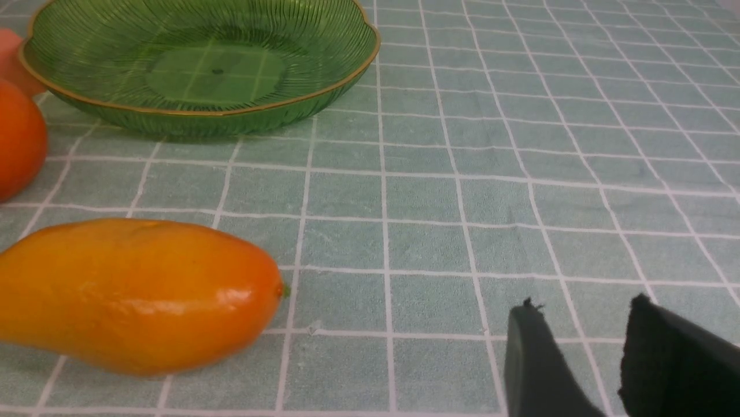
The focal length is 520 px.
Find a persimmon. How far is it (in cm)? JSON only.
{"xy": [17, 139], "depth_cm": 27.1}
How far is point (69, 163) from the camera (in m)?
0.319
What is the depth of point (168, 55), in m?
0.422
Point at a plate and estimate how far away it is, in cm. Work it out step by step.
Position in the image: (202, 116)
Edge pixels: (25, 68), (367, 68)
Span in the image = 367 − 25 = 342 px
Actual span ≈ 21.5 cm
Distance = focal length × actual span / span in the image = 520 × 21.5 / 342 = 32.7 cm
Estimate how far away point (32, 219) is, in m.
0.285
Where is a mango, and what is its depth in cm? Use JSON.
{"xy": [133, 292], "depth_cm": 19.0}
